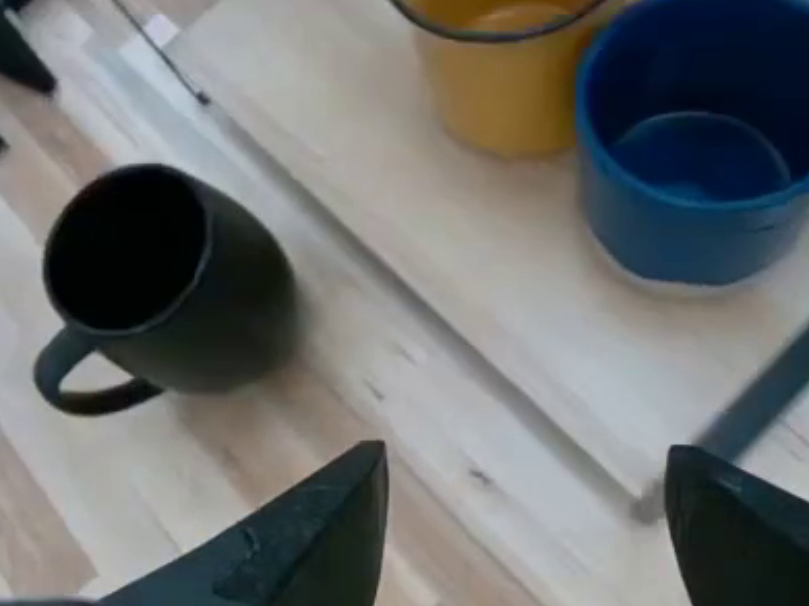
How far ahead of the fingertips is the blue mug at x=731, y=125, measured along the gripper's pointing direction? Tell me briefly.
243 mm in the pointing direction.
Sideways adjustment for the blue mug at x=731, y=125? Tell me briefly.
It comes to 115 mm to the right.
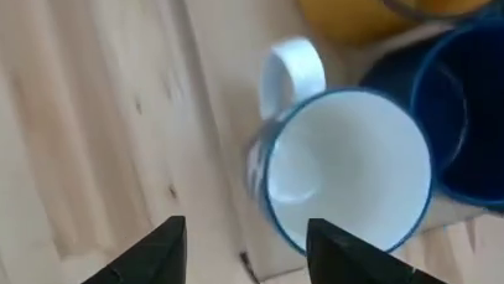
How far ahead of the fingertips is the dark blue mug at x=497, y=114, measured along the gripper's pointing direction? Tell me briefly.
158 mm in the pointing direction.
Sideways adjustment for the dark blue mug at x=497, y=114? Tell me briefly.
It comes to 175 mm to the right.
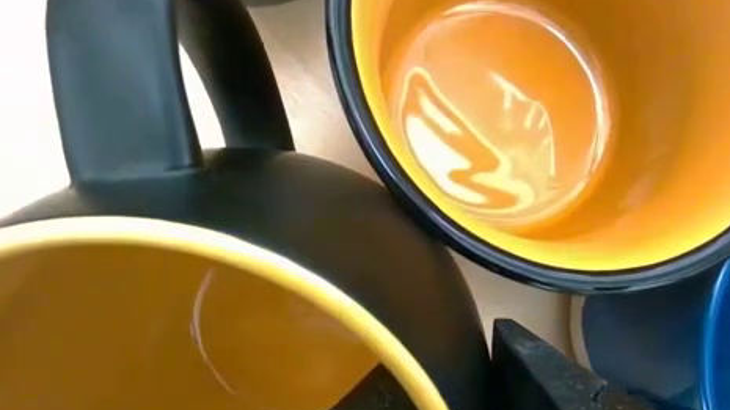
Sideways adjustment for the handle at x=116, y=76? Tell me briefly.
It comes to 54 mm to the left.
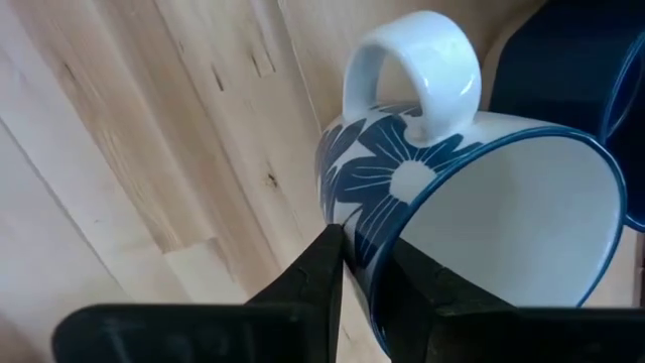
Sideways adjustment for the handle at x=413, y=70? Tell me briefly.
It comes to 12 mm to the right.
